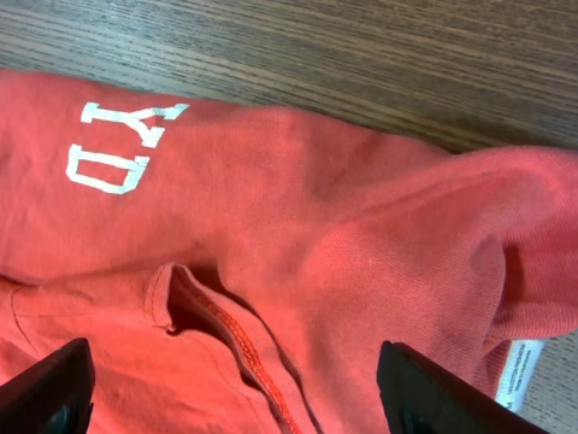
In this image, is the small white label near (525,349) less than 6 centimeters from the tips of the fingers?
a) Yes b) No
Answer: b
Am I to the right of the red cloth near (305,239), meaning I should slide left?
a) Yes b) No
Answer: b
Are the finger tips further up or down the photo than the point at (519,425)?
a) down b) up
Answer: b
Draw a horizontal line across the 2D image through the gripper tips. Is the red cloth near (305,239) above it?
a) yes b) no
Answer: a
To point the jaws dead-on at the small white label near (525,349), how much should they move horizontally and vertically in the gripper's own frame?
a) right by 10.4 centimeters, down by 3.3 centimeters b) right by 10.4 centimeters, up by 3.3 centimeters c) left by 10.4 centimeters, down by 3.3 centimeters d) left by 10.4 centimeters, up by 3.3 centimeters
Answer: a
